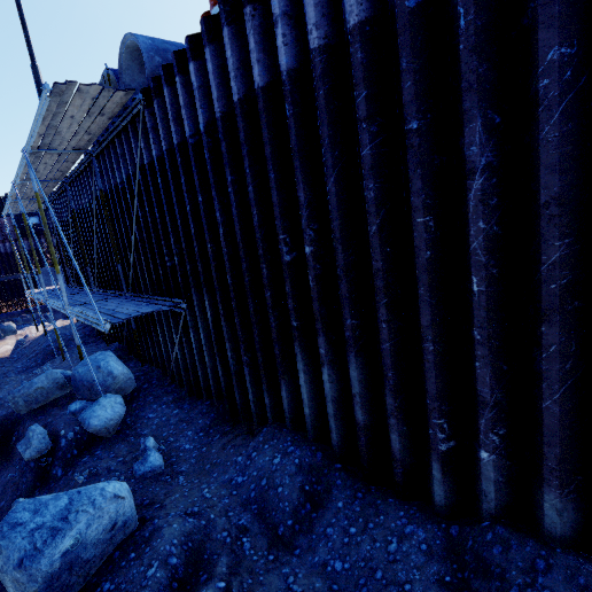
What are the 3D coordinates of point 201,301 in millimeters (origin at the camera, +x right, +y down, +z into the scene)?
(-1897, 105, 7271)

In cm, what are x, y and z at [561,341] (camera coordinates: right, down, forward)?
(196, 34, 276)

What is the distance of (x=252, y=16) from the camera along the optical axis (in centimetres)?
436

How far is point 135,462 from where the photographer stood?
638 centimetres

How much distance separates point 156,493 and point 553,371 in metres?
5.62

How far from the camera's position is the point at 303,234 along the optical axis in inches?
178

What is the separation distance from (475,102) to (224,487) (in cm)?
550

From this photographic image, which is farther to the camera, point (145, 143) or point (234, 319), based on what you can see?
point (145, 143)

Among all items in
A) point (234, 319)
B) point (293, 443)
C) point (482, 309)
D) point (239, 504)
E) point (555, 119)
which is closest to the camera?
point (555, 119)

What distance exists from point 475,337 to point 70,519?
16.5 feet

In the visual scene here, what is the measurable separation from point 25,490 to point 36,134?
7.24m

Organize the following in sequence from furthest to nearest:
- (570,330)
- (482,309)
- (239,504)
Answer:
(239,504) > (482,309) > (570,330)

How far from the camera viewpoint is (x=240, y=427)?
22.1 ft

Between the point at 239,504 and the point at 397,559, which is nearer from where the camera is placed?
the point at 397,559

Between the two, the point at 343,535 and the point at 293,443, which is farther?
the point at 293,443

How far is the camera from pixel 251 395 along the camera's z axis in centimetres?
646

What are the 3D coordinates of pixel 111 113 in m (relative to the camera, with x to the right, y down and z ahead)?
(-3.77, -3.73, 7.45)

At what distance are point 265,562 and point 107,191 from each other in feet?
32.1

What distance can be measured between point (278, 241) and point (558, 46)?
3448mm

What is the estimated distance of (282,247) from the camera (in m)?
4.88

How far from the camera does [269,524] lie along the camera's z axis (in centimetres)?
465

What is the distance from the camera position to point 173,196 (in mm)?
6946

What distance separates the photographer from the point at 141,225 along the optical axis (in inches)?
337
